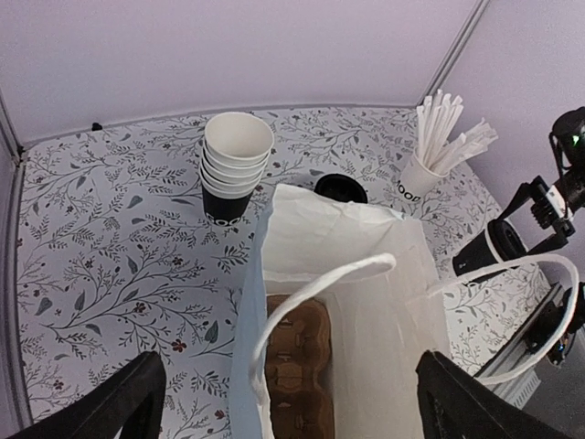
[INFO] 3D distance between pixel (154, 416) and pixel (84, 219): 45.6 cm.
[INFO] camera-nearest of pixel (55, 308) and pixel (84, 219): Pixel (55, 308).
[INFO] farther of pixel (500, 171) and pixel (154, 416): Pixel (500, 171).
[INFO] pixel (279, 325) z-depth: 41.1 cm.
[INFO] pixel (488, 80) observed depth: 74.7 cm.
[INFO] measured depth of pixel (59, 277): 36.6 cm.
